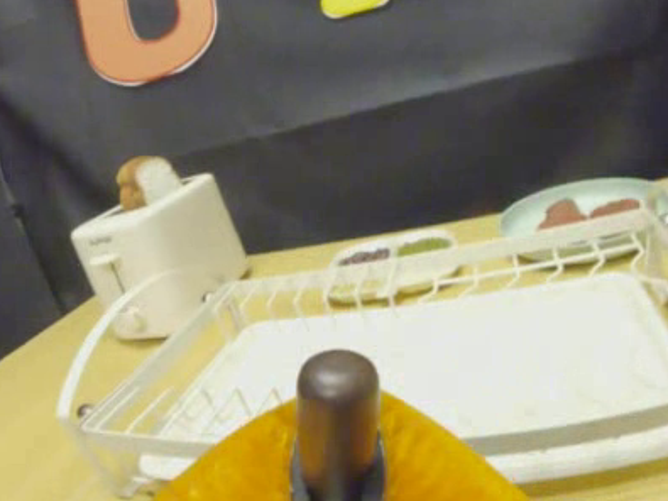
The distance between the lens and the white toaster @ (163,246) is 55.8 cm.
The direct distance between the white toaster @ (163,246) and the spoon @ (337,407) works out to 49.4 cm.
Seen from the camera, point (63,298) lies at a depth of 106.4 cm.
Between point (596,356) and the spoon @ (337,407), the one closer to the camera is the spoon @ (337,407).
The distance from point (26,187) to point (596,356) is 104.8 cm.
